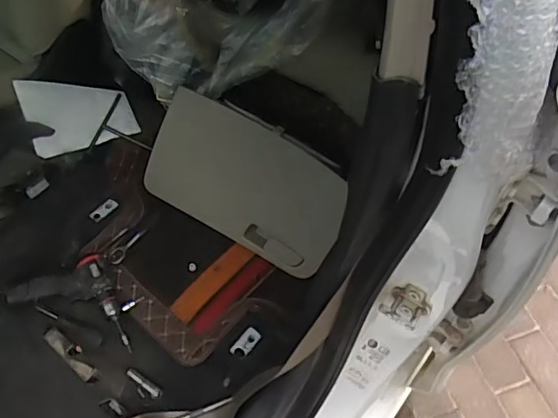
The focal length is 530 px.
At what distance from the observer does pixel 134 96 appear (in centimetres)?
121.3

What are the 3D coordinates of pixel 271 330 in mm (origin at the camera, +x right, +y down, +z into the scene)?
(-17, 230, 1044)

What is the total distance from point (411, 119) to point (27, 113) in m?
0.902

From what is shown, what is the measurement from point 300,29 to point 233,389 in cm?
68.9

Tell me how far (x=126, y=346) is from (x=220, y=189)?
1.180 feet

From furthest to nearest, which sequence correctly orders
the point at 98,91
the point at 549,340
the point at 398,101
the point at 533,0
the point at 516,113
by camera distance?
the point at 549,340 → the point at 98,91 → the point at 398,101 → the point at 516,113 → the point at 533,0

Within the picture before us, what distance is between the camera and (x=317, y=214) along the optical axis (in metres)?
1.085

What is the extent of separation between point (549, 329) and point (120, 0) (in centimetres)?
127.2

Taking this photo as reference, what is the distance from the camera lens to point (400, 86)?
0.423 m

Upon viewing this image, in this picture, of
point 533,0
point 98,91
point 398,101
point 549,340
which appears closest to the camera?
point 533,0

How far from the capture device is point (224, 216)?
1.129 meters

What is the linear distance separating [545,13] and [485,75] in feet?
0.192

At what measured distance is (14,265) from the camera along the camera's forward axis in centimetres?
105.7

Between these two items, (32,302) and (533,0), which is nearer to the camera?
(533,0)

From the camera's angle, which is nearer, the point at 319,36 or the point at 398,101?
the point at 398,101

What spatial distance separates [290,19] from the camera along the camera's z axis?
98.9 centimetres

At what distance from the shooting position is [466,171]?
42.6 cm

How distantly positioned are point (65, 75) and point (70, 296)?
478mm

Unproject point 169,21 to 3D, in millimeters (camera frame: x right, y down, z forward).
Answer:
(-214, -366, 1004)

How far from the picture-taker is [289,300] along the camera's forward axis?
111.8 cm

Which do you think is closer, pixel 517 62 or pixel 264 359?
pixel 517 62

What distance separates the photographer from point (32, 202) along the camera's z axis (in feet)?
3.478

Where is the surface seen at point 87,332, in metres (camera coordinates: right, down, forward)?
(-0.380, 0.242, 1.057)
